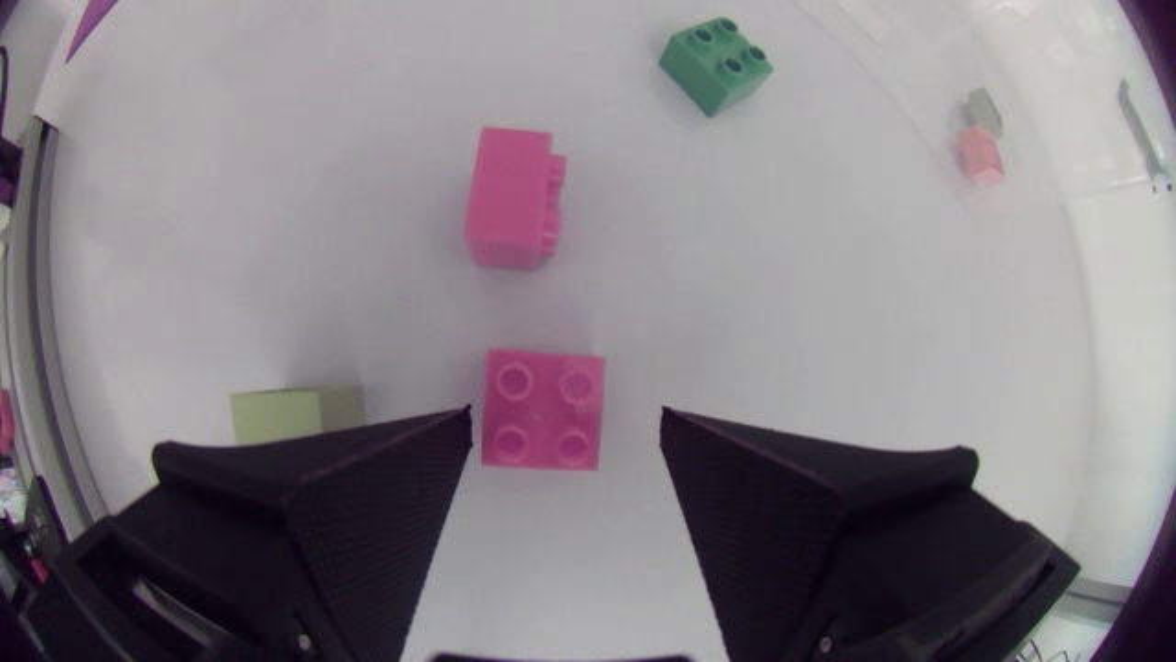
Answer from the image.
The actual distance between the green brick at [719, 61] and the pink brick at [542, 409] is close to 13.2 cm.
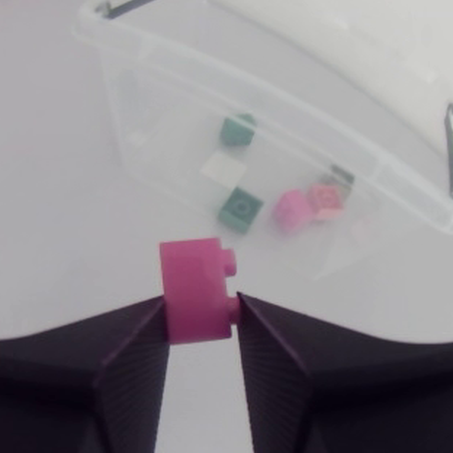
The actual distance between the pink brick at [198, 291] and the green brick at [240, 131] is close to 12.8 cm.
